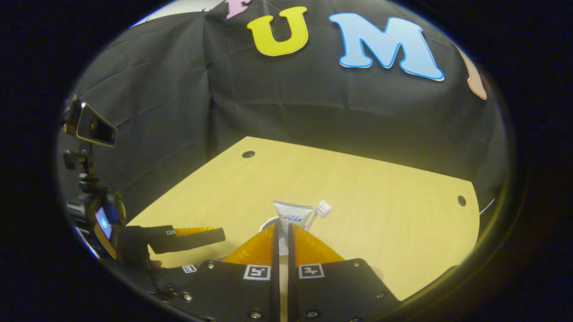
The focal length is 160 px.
In terms of distance to the camera, between the spot at pixel (404, 185) and the wall near (310, 111) the larger belongs to the wall near (310, 111).
Of the pair the spot at pixel (282, 138) and the spot at pixel (364, 167), the one farther out is the spot at pixel (282, 138).
The spot at pixel (226, 242) appears at a camera distance of 272mm.
